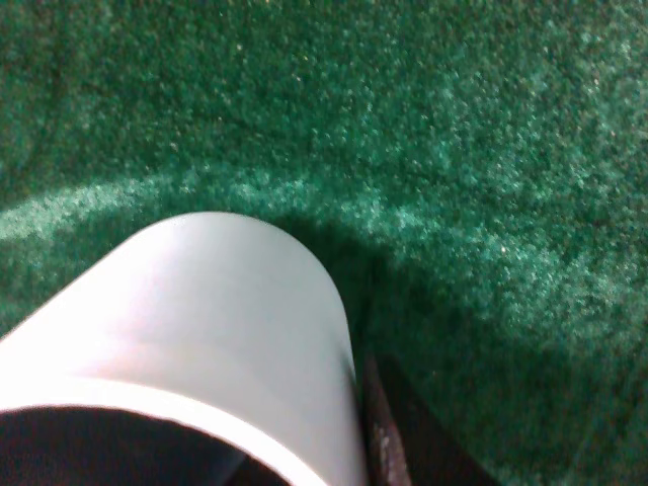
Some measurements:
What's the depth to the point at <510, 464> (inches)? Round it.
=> ~8 inches
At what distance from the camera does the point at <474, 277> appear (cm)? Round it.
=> ~19 centimetres
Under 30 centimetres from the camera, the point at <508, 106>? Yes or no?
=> Yes
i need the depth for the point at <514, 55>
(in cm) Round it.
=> ~17 centimetres
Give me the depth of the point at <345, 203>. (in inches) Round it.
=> ~7 inches
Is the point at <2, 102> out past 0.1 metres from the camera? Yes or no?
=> Yes
